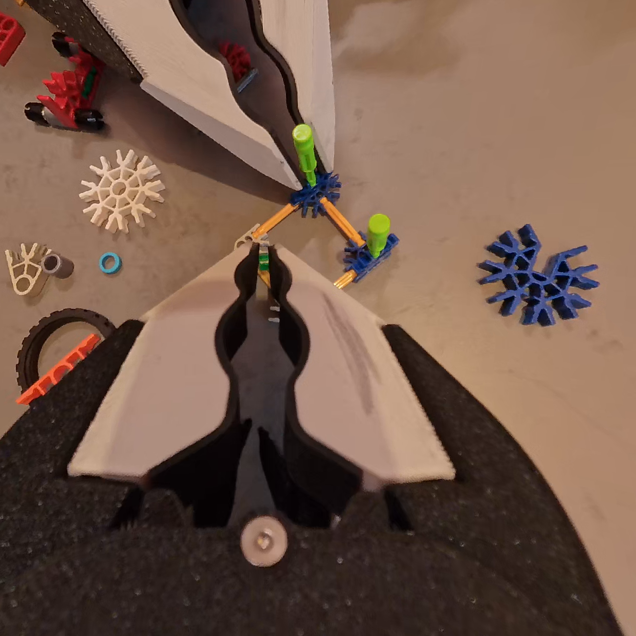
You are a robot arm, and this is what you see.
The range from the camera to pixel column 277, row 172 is 0.140m.
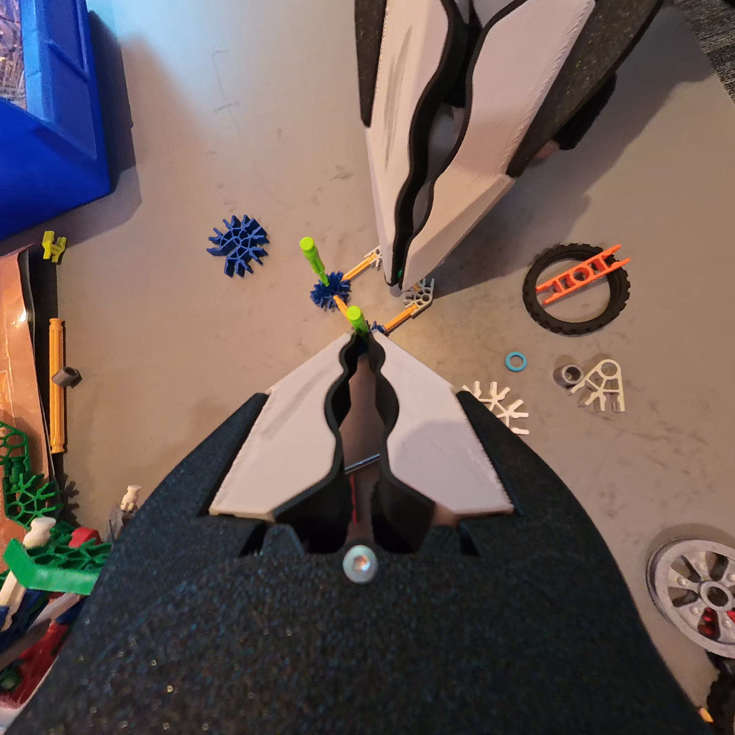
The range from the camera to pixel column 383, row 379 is 0.102m.
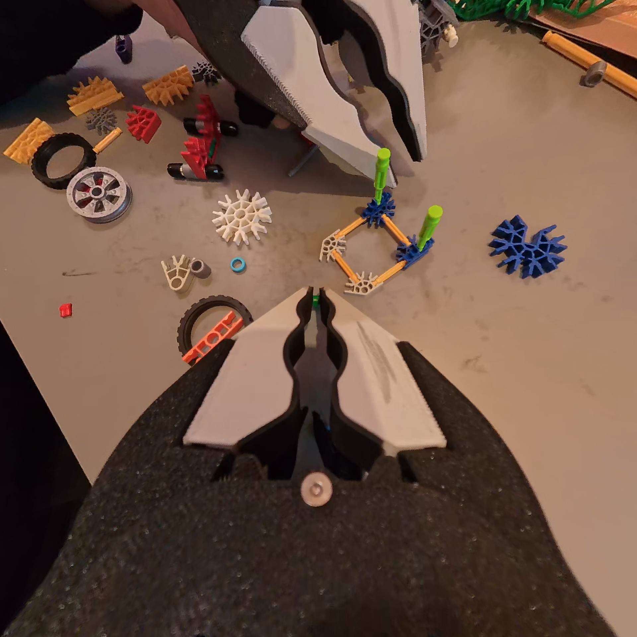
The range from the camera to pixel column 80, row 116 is 0.212m.
